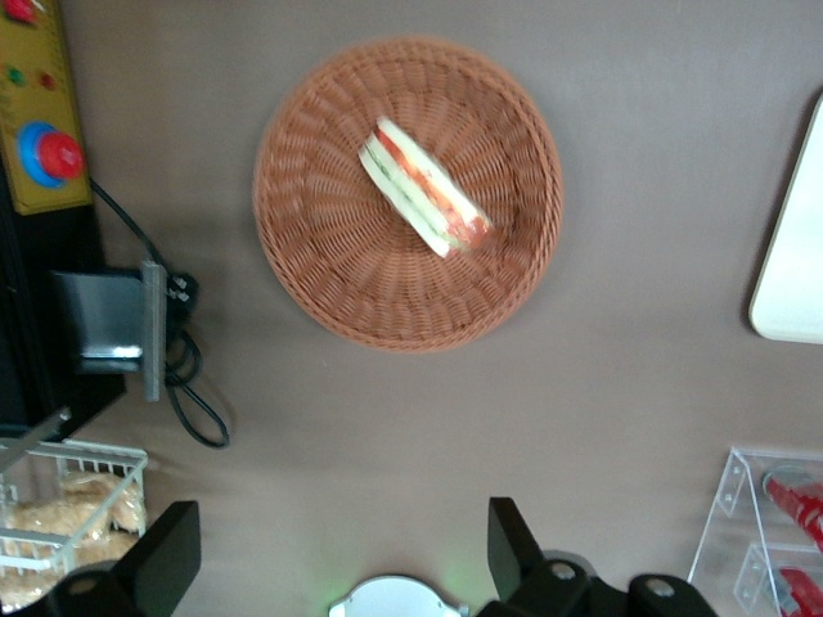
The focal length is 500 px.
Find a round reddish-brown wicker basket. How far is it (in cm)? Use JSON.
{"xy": [343, 253], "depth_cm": 53.5}
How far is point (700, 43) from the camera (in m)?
0.468
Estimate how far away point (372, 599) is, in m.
0.694
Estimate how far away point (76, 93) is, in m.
0.508
